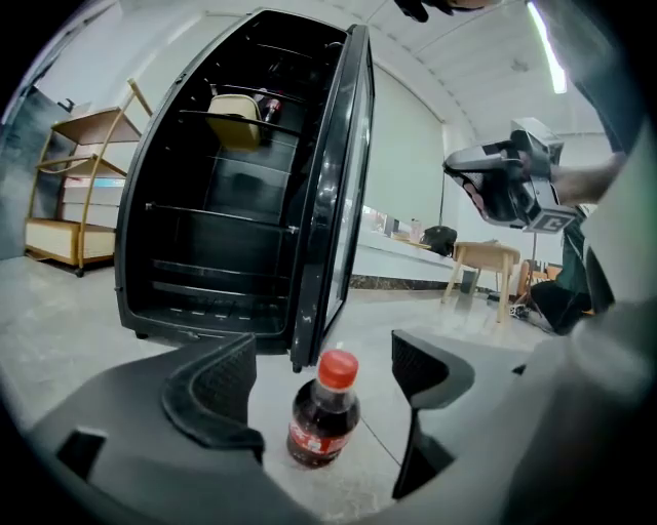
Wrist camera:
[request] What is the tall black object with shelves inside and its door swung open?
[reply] It is a fridge.
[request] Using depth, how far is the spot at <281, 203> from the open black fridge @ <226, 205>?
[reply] The straight-line distance between the spot at <281, 203> and the open black fridge @ <226, 205> is 19.9 cm.
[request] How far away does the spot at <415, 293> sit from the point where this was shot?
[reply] The estimated depth of the spot at <415, 293> from the camera is 116.4 cm.
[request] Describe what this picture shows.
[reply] A gripper is positioned around a small bottle of dark drink in a bright white room, with an open appliance behind it and a person's arm at the right.
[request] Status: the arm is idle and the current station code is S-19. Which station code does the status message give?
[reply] The station code is S-19.
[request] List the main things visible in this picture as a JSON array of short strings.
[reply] ["fridge", "bottle", "gripper jaws", "shelving rack", "small table", "ceiling light", "person's arm", "handheld device"]
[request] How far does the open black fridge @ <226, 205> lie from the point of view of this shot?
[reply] Measured from the camera, the open black fridge @ <226, 205> is 47.1 cm away.
